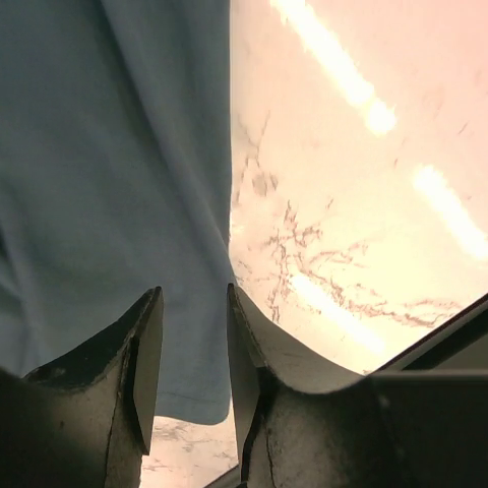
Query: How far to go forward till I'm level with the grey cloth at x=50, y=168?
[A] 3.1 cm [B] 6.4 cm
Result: [B] 6.4 cm
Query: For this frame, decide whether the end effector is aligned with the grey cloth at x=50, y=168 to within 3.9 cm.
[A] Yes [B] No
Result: [B] No
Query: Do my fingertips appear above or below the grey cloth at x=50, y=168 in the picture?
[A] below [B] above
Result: [A] below
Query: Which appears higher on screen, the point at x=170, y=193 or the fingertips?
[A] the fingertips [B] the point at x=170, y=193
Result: [B] the point at x=170, y=193
